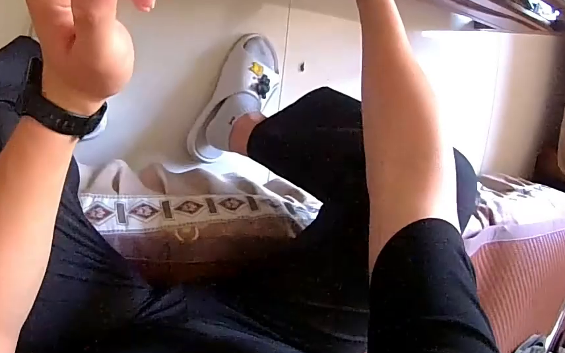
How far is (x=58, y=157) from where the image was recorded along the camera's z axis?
0.233 meters

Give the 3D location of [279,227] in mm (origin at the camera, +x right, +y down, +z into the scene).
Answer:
(-3, 82, 660)

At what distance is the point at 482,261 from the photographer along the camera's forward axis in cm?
82.7

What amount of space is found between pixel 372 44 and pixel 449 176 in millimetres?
205

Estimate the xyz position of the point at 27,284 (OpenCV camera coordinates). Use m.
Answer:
(-0.198, 0.096, 0.274)

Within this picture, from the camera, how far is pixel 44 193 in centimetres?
24.4

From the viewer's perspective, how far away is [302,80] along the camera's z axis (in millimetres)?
929

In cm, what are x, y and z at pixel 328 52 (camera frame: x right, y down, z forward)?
(11.5, -28.1, 91.5)

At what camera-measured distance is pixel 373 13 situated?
1.626ft

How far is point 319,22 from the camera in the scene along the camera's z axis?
895 millimetres

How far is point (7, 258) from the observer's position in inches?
9.52

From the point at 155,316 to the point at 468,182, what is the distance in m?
0.438

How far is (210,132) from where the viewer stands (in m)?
0.829

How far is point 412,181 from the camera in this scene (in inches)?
14.26
